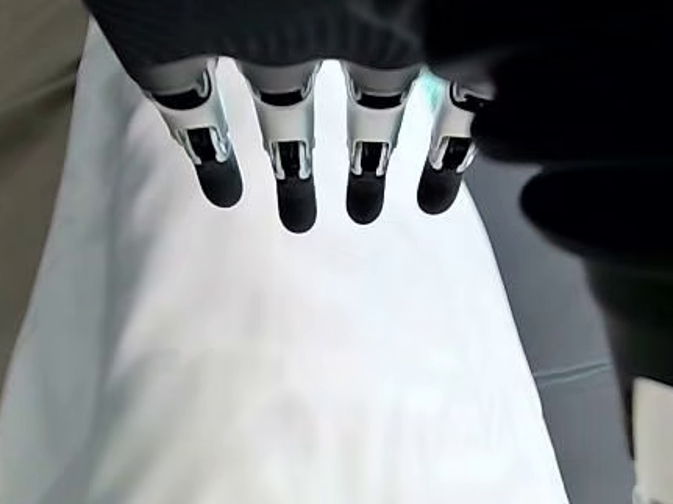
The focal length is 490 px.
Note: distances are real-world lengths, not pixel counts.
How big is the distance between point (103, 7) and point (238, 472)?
7.56 inches

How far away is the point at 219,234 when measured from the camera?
0.262m

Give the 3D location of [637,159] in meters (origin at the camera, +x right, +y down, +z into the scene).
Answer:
(0.031, -0.009, 0.053)

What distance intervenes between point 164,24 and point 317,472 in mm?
208

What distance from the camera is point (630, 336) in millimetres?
60

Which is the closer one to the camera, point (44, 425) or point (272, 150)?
point (272, 150)

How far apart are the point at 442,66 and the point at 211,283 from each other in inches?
8.04

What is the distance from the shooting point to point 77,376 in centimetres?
23.3

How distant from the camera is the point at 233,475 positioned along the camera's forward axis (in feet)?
0.684

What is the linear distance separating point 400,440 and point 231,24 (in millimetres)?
238

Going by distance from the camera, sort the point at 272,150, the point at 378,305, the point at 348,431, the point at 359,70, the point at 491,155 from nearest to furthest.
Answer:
the point at 491,155, the point at 359,70, the point at 272,150, the point at 348,431, the point at 378,305

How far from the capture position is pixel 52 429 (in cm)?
22.1

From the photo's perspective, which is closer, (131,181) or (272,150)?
(272,150)

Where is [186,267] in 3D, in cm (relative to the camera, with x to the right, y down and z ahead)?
(-7.7, 0.8, 24.9)

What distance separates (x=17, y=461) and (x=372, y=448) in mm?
170

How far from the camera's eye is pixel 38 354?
244 mm

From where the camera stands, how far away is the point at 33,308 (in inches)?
10.29

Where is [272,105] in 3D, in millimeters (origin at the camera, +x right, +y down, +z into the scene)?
(-16, -36, 126)

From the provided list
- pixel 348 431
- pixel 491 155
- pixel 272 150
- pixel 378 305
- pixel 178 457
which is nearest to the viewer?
pixel 491 155

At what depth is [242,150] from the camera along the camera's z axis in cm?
29.8

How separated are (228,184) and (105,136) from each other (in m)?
0.205

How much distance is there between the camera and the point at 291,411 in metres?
0.234
